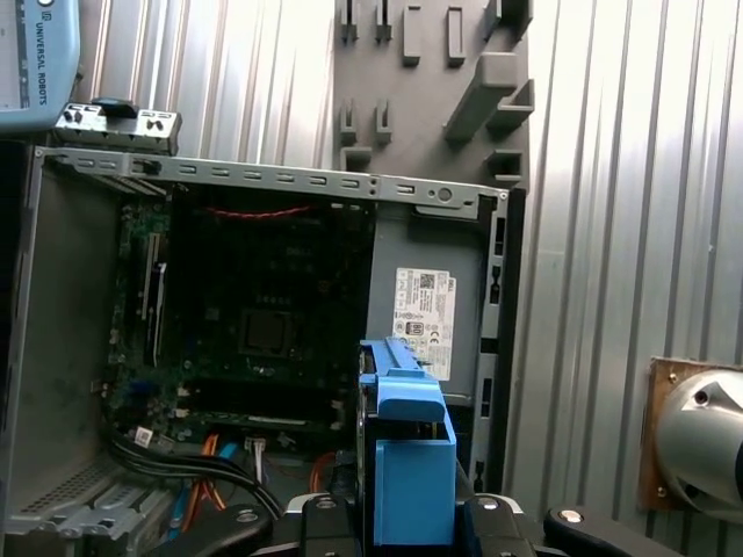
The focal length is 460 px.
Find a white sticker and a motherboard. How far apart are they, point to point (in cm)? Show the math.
White sticker: at (424, 293), depth ≈ 32.5 cm
Motherboard: at (238, 322), depth ≈ 45.8 cm
Offset across the image ≈ 17.3 cm
Depth offset = 45.8 - 32.5 = 13.3 cm
Straight-line distance = √(offset across the image² + depth offset²) = √(17.3² + 13.3²) = 21.8 cm
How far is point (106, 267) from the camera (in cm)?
44.5
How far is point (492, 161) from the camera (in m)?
0.461
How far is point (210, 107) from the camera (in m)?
0.482
